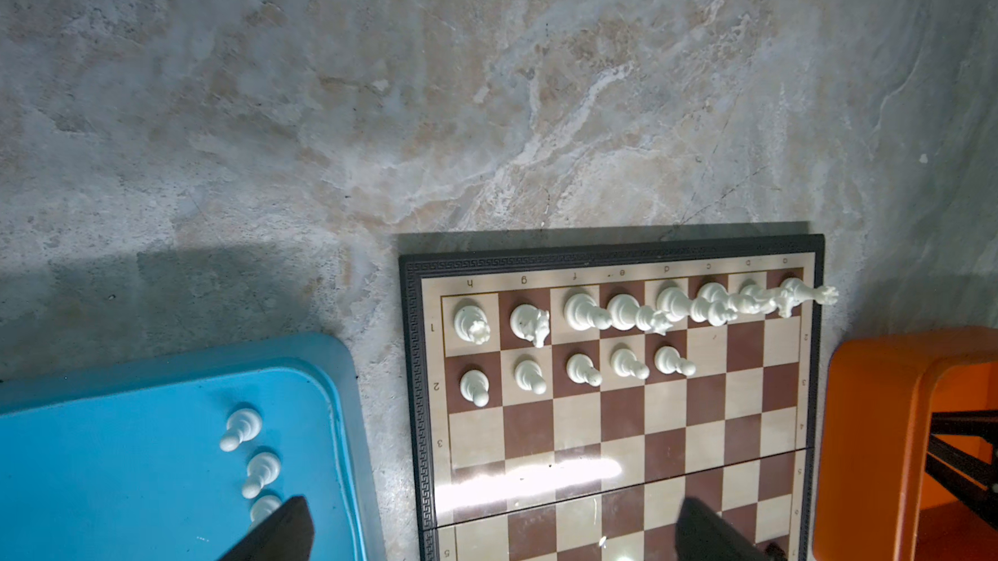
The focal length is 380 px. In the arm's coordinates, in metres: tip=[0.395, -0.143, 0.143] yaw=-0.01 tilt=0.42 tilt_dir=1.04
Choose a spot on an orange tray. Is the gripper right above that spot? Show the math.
Orange tray: at (897, 537)
Going straight down, the gripper lands at: (442, 373)
Offset right in the image ~ 0.304 m
Offset up in the image ~ -0.119 m
Image right, in the arm's axes = (cos(yaw), sin(yaw)) = (cos(-0.01), sin(-0.01)) = (1.000, -0.010)
Image up, in the arm's axes = (-sin(yaw), cos(yaw)) = (0.010, 1.000)
Move = offset right * image right + offset up * image up = 0.304 * (1.000, -0.010) + (-0.119) * (0.010, 1.000) = (0.303, -0.122) m
Goal = tip + move = (0.395, -0.143) + (0.303, -0.122) = (0.698, -0.265) m
Length of the move = sqrt(0.303**2 + (-0.122)**2) = 0.327 m
Lined up (within 0.02 m)? 0.327 >= 0.02, so no
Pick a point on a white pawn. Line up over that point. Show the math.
White pawn: at (581, 370)
Going straight down, the gripper lands at: (442, 373)
Offset right in the image ~ 0.080 m
Offset up in the image ~ -0.002 m
Image right, in the arm's axes = (cos(yaw), sin(yaw)) = (cos(-0.01), sin(-0.01)) = (1.000, -0.010)
Image up, in the arm's axes = (-sin(yaw), cos(yaw)) = (0.010, 1.000)
Move = offset right * image right + offset up * image up = 0.080 * (1.000, -0.010) + (-0.002) * (0.010, 1.000) = (0.080, -0.003) m
Goal = tip + move = (0.395, -0.143) + (0.080, -0.003) = (0.475, -0.146) m
Length of the move = sqrt(0.080**2 + (-0.003)**2) = 0.080 m
Lined up already (within 0.02 m)? 0.080 >= 0.02, so no
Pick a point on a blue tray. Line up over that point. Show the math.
Blue tray: at (104, 504)
Going straight down, the gripper lands at: (442, 373)
Offset right in the image ~ -0.169 m
Offset up in the image ~ -0.056 m
Image right, in the arm's axes = (cos(yaw), sin(yaw)) = (cos(-0.01), sin(-0.01)) = (1.000, -0.010)
Image up, in the arm's axes = (-sin(yaw), cos(yaw)) = (0.010, 1.000)
Move = offset right * image right + offset up * image up = -0.169 * (1.000, -0.010) + (-0.056) * (0.010, 1.000) = (-0.170, -0.054) m
Goal = tip + move = (0.395, -0.143) + (-0.170, -0.054) = (0.225, -0.197) m
Length of the move = sqrt((-0.170)**2 + (-0.054)**2) = 0.178 m
Lined up already (within 0.02 m)? 0.178 >= 0.02, so no
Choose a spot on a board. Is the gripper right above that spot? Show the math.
Board: at (555, 478)
Going straight down, the gripper lands at: (442, 373)
Offset right in the image ~ 0.069 m
Offset up in the image ~ -0.067 m
Image right, in the arm's axes = (cos(yaw), sin(yaw)) = (cos(-0.01), sin(-0.01)) = (1.000, -0.010)
Image up, in the arm's axes = (-sin(yaw), cos(yaw)) = (0.010, 1.000)
Move = offset right * image right + offset up * image up = 0.069 * (1.000, -0.010) + (-0.067) * (0.010, 1.000) = (0.068, -0.068) m
Goal = tip + move = (0.395, -0.143) + (0.068, -0.068) = (0.463, -0.211) m
Length of the move = sqrt(0.068**2 + (-0.068)**2) = 0.096 m
Lined up (within 0.02 m)? 0.096 >= 0.02, so no
